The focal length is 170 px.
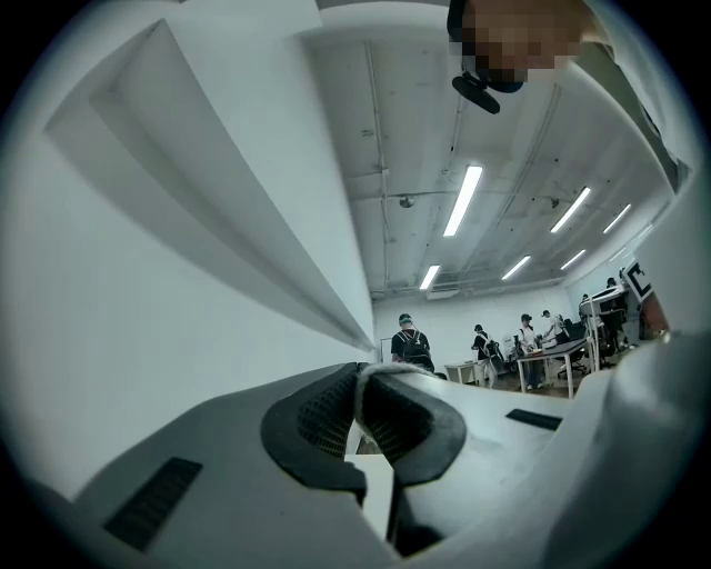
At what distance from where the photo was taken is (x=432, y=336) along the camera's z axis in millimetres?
4984

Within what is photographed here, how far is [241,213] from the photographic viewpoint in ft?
1.157

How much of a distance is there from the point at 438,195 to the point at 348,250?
189.1 cm

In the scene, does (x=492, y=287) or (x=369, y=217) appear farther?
(x=492, y=287)

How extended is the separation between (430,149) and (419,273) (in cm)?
338.6

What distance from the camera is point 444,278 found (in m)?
4.927

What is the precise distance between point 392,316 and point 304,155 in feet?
17.479

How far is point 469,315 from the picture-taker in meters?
4.963

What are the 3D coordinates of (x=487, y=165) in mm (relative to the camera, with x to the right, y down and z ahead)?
(1894, -1695, 1714)

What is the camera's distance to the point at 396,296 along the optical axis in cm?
561.9

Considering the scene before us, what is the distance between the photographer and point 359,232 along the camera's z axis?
285.7cm

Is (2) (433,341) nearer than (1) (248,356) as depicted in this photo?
No

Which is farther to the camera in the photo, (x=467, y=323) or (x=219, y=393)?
(x=467, y=323)

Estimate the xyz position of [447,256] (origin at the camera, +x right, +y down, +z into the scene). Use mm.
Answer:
(2380, -711, 3944)

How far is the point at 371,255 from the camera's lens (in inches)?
137.13

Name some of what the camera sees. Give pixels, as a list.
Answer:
- cord (361, 376)

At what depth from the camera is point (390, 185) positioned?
6.897ft

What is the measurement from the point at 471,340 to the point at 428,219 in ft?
14.321
